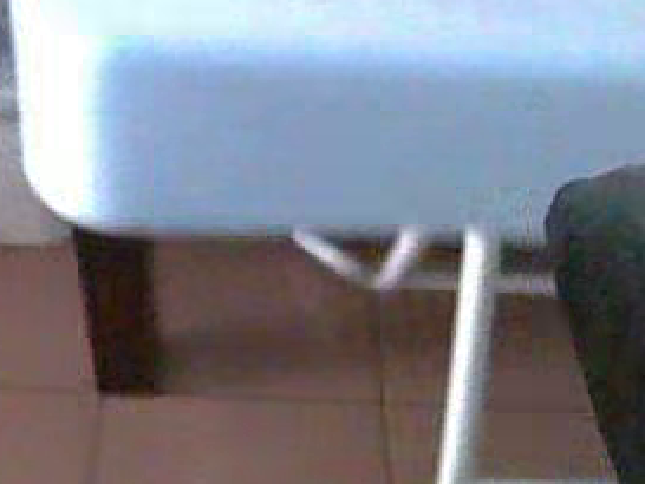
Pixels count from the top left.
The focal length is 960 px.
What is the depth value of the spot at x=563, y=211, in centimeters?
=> Maybe 10.6cm.
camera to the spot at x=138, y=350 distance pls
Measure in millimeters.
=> That's 909mm.
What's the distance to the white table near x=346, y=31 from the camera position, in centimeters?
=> That's 16.7cm.
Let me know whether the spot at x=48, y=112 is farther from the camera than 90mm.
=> Yes.
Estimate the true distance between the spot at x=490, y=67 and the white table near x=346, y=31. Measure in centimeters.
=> I'd say 2.5cm.
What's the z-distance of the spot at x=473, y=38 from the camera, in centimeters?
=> It's about 16.7cm away.
